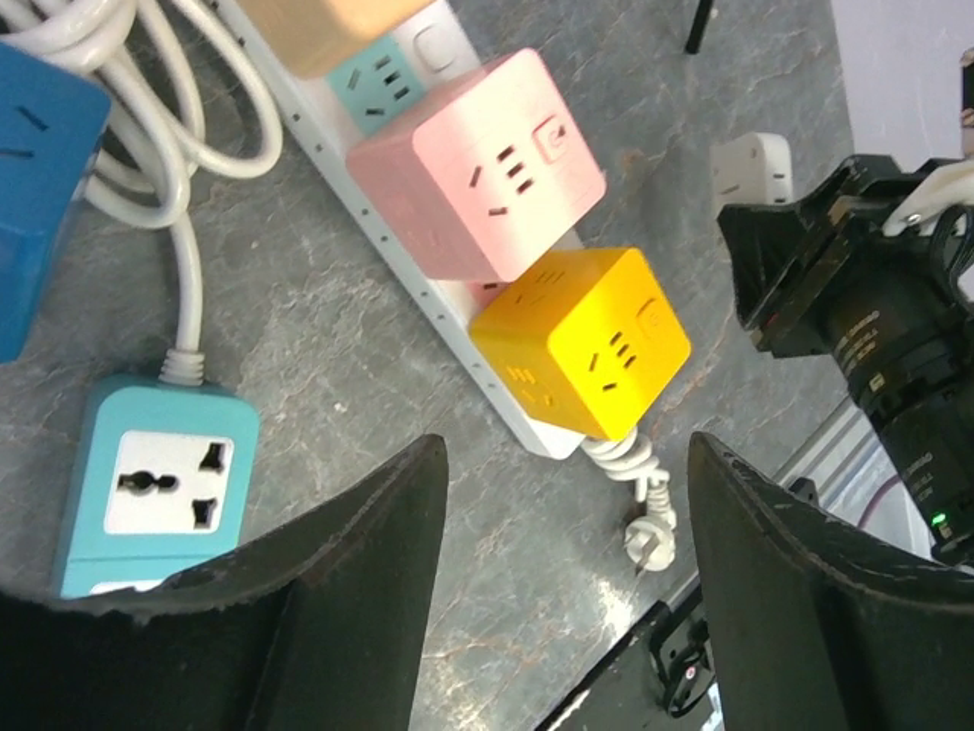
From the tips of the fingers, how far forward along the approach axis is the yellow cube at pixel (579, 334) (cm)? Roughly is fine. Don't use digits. Nine centimetres.
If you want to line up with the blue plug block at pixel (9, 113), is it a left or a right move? Left.
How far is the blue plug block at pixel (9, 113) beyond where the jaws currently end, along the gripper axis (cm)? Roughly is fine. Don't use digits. Seven centimetres.
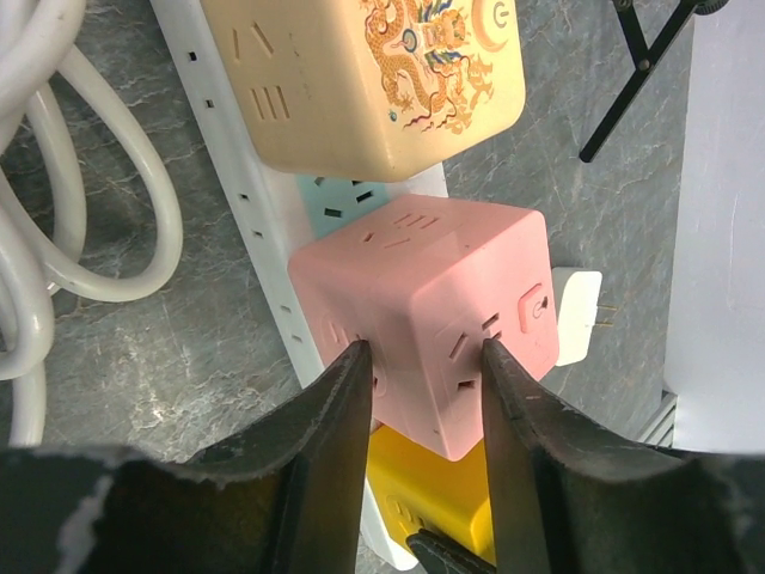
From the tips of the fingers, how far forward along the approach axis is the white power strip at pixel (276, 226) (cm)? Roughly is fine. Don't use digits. Four centimetres.
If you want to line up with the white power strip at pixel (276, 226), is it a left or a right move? Left.
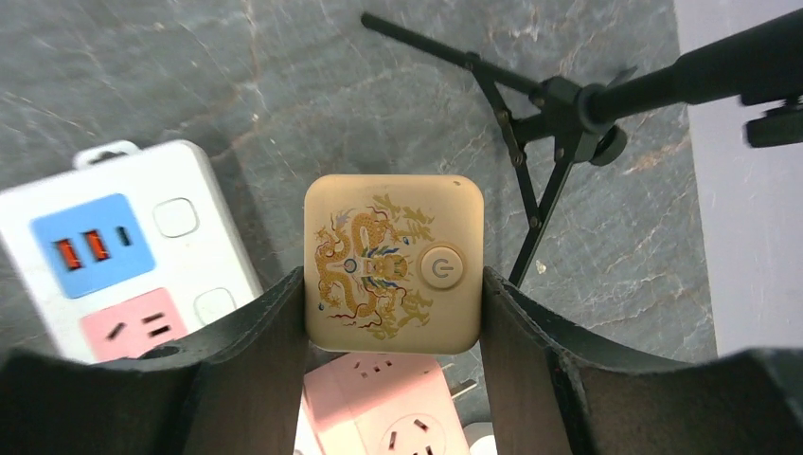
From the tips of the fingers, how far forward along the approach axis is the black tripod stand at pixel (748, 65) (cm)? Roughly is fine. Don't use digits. Three centimetres.
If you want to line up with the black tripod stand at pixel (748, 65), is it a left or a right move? Right.
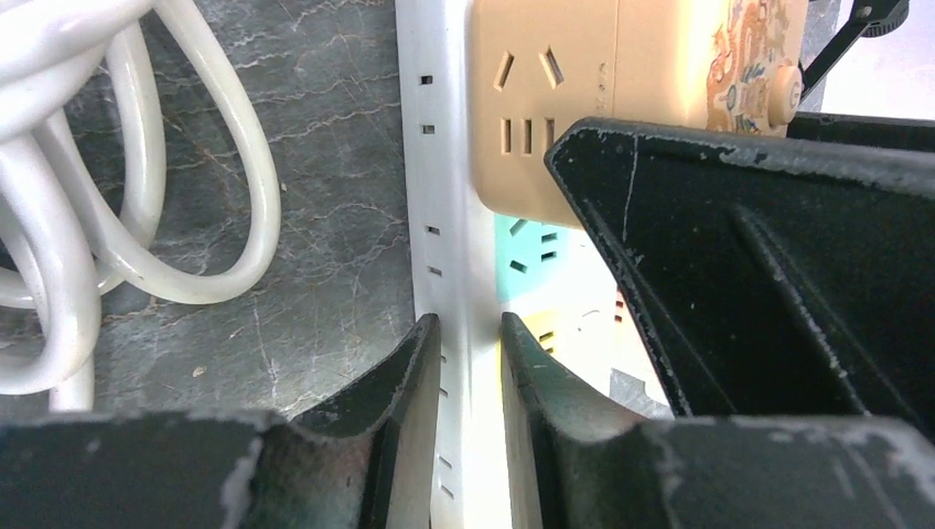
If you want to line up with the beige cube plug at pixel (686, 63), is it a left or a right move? Right.
